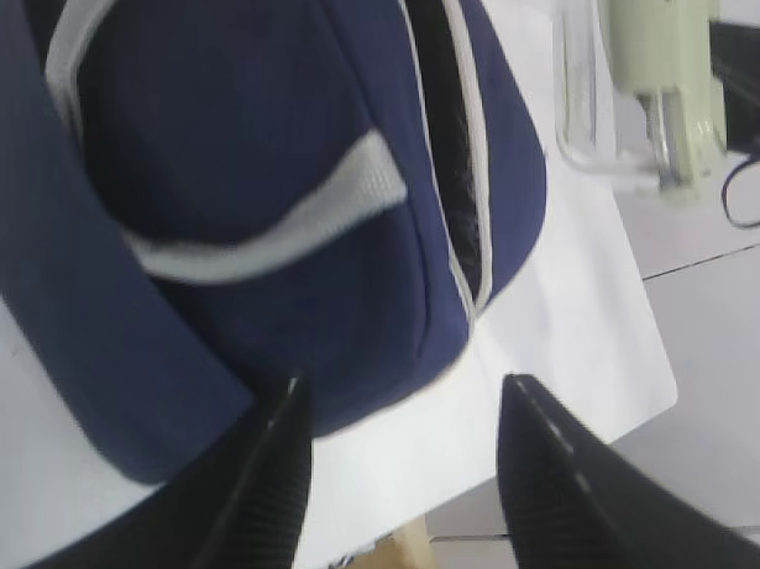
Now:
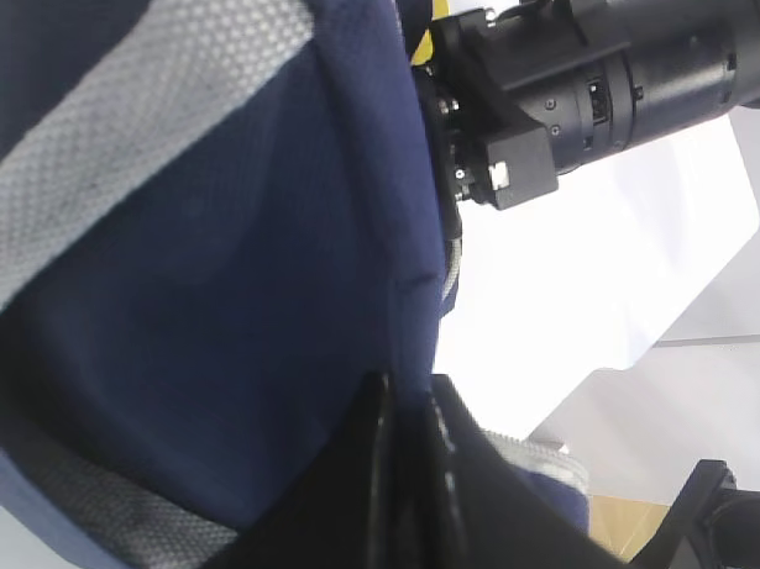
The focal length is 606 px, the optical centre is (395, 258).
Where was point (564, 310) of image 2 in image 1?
[481, 411]
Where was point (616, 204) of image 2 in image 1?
[537, 339]
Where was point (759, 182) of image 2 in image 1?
[681, 371]
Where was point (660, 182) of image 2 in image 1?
[580, 335]
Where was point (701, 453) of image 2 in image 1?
out of view
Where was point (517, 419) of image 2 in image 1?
[424, 492]
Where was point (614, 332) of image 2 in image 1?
hidden
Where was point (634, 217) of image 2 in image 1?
[554, 356]
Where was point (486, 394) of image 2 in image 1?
[397, 458]
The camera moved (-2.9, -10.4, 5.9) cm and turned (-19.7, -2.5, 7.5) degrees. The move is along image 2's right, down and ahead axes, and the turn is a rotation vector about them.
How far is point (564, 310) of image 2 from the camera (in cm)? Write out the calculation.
Same point in image 1: (481, 411)
Lens distortion: small
With the camera's turn undone = (481, 411) rotated by (19.7, 2.5, -7.5) degrees = (511, 186)
Shift in y = 186 - 310 = -124 px
Pixels from centre = 186 - 258 = -72 px
Depth = (focal length * move down - pixels from centre * move ahead) / shift = (606 * (-10.4) - (-72) * 5.9) / (-124) = (-6302.4 - (-424.8)) / (-124) = -5877.6 / (-124) = 47.4 cm
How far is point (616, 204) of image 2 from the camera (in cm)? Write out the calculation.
Same point in image 1: (537, 339)
Lens distortion: small
With the camera's turn undone = (537, 339) rotated by (19.7, 2.5, -7.5) degrees = (564, 107)
Shift in y = 107 - 204 = -97 px
Pixels from centre = 107 - 258 = -151 px
Depth = (focal length * move down - pixels from centre * move ahead) / shift = (606 * (-10.4) - (-151) * 5.9) / (-97) = (-6302.4 - (-890.9)) / (-97) = -5411.5 / (-97) = 55.8 cm
